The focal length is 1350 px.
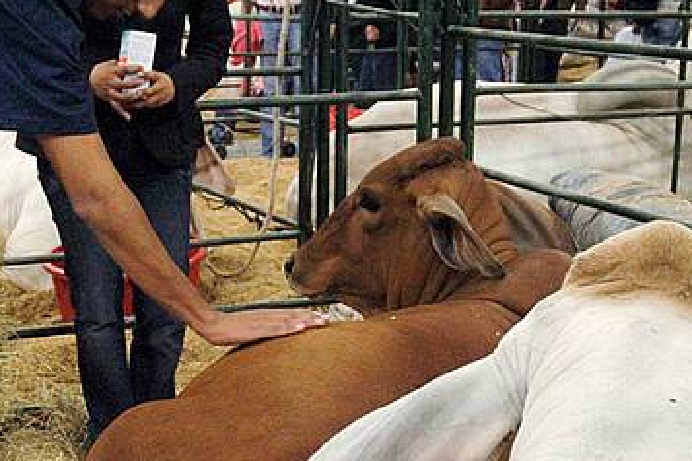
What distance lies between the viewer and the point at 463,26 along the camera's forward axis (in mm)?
4346

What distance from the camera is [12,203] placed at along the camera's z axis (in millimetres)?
6353

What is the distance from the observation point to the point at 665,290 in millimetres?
1698

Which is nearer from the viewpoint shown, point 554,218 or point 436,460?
point 436,460

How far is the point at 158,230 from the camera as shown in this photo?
3.71 metres

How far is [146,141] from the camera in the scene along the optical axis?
3618mm

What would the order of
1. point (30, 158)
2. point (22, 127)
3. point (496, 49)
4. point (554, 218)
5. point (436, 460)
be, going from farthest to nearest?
1. point (496, 49)
2. point (30, 158)
3. point (554, 218)
4. point (22, 127)
5. point (436, 460)

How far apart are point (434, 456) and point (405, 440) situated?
5cm

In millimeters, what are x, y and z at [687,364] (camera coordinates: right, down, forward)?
(396, 156, 1590)

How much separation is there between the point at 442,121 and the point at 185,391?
1859mm

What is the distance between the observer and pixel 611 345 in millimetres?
1632

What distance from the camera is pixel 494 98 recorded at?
721 cm

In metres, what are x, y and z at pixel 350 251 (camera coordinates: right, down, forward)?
(0.01, 0.07, 4.12)

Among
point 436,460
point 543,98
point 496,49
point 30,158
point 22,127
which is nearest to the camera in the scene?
point 436,460

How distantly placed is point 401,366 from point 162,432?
0.52 meters

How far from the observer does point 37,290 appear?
6061 millimetres

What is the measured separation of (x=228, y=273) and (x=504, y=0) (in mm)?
5488

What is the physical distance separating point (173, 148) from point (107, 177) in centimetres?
92

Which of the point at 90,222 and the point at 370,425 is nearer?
the point at 370,425

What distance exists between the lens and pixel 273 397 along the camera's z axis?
2651 mm

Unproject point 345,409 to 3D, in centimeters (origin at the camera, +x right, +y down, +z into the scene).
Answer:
(0, 35, 262)

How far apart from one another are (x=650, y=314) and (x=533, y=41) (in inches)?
94.9

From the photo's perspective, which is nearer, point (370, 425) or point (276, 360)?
point (370, 425)
